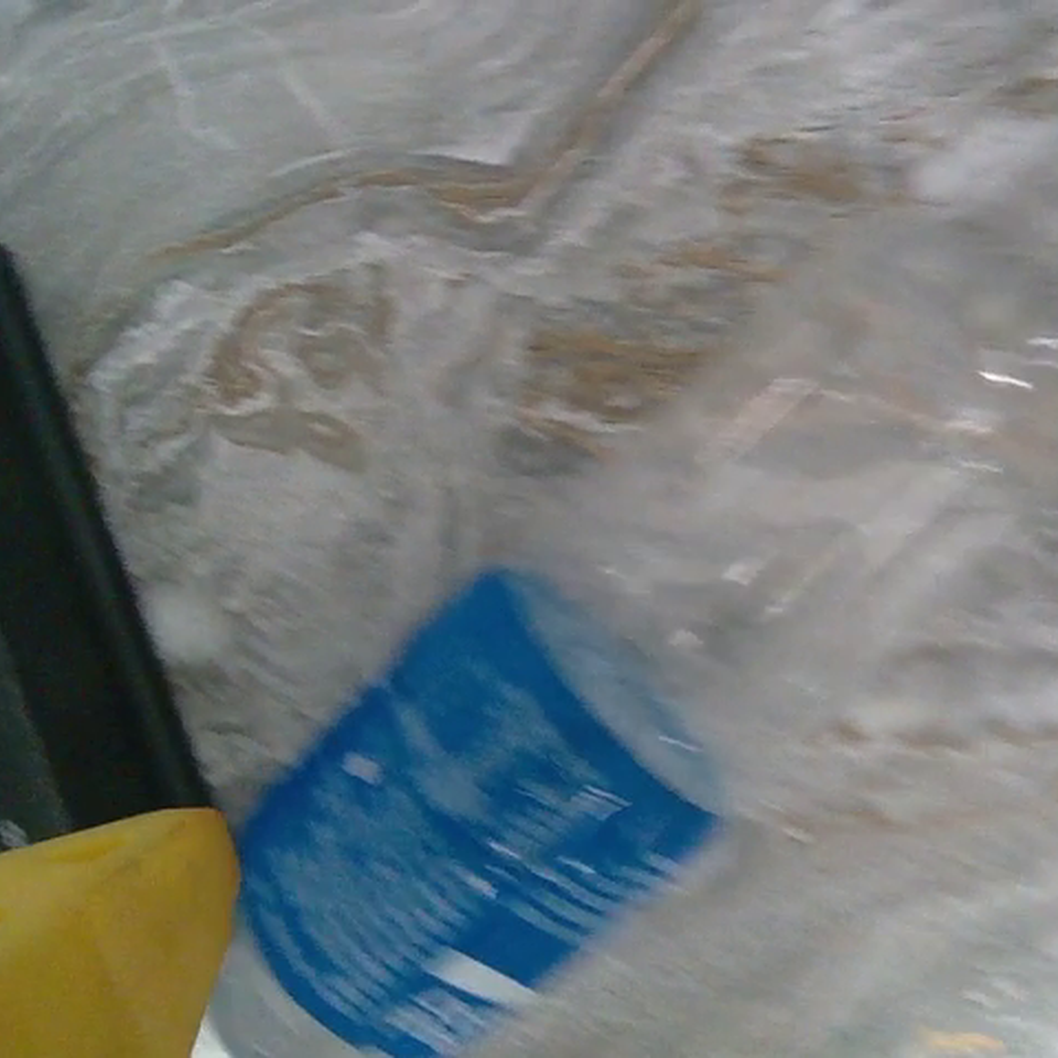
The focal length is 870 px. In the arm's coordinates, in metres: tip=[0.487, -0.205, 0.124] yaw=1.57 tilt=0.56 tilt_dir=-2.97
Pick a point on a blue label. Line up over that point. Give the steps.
Blue label: at (468, 825)
Going straight down, the gripper lands at: (686, 777)
Offset right in the image ≈ -0.033 m
Offset up in the image ≈ -0.006 m
Image right, in the arm's axes = (cos(yaw), sin(yaw)) = (cos(1.57), sin(1.57)) = (0.001, 1.000)
Image up, in the arm's axes = (-sin(yaw), cos(yaw)) = (-1.000, 0.001)
Move = offset right * image right + offset up * image up = -0.033 * (0.001, 1.000) + (-0.006) * (-1.000, 0.001) = (0.006, -0.033) m
Goal = tip + move = (0.487, -0.205) + (0.006, -0.033) = (0.493, -0.238) m
Distance to move = sqrt(0.006^2 + (-0.033)^2) = 0.034 m
Lined up to begin with (within 0.02 m)? 0.034 >= 0.02, so no
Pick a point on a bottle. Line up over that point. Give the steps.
Bottle: at (512, 787)
Going straight down, the gripper lands at: (686, 777)
Offset right in the image ≈ -0.026 m
Offset up in the image ≈ -0.001 m
Image right, in the arm's axes = (cos(yaw), sin(yaw)) = (cos(1.57), sin(1.57)) = (0.001, 1.000)
Image up, in the arm's axes = (-sin(yaw), cos(yaw)) = (-1.000, 0.001)
Move = offset right * image right + offset up * image up = -0.026 * (0.001, 1.000) + (-0.001) * (-1.000, 0.001) = (0.001, -0.026) m
Goal = tip + move = (0.487, -0.205) + (0.001, -0.026) = (0.488, -0.231) m
Distance to move = sqrt(0.001^2 + (-0.026)^2) = 0.026 m
Lined up to begin with (within 0.02 m)? 0.026 >= 0.02, so no
